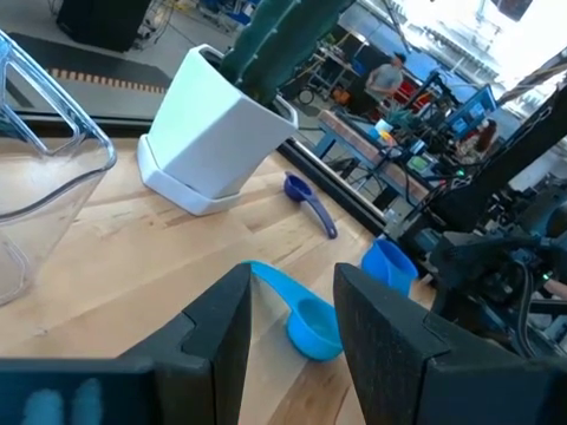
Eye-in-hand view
How far forward along the gripper's axis does the light blue cup located at (386, 265) sit relative to the gripper's fingertips? (in mm)
370 millimeters.
Give me the side offset to the light blue cup located at (386, 265), measured from the fingertips. (in mm)
Right by 157 millimeters.
